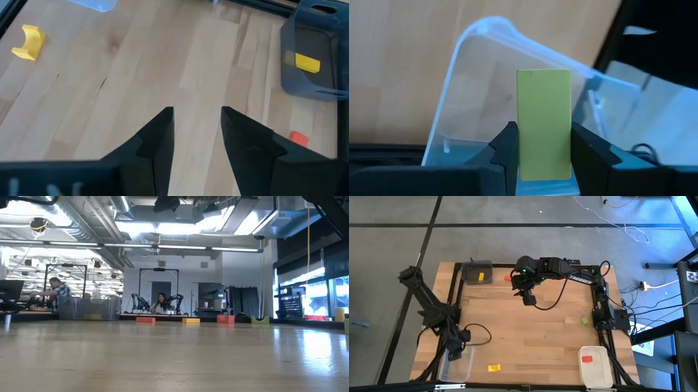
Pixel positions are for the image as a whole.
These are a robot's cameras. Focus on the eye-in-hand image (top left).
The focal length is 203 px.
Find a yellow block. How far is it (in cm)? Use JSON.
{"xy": [29, 41], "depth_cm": 39.8}
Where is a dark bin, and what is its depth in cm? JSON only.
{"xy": [330, 46], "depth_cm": 47.3}
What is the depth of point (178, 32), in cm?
45.4
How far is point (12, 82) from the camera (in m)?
0.385
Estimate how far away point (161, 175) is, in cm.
7.1
